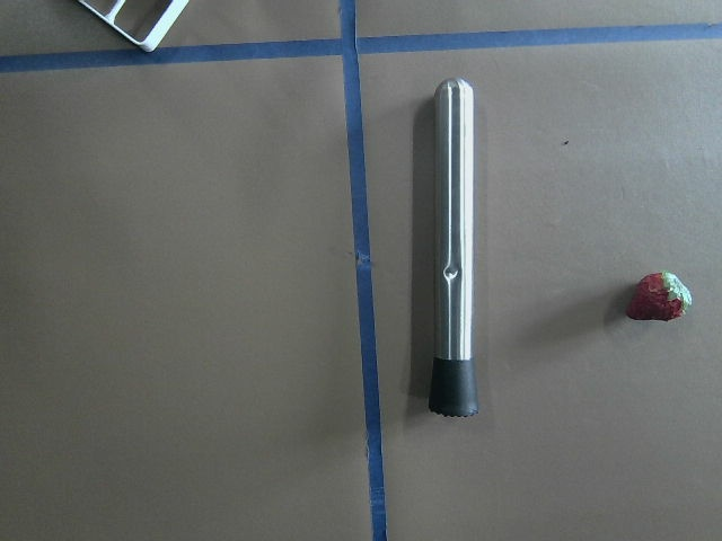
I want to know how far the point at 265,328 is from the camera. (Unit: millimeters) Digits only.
343

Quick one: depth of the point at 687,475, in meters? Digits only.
0.368

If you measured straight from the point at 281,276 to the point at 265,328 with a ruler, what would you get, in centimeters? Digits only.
3.6

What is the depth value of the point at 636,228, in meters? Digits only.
0.350

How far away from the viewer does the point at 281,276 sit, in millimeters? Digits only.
341

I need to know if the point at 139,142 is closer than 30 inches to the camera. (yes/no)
yes

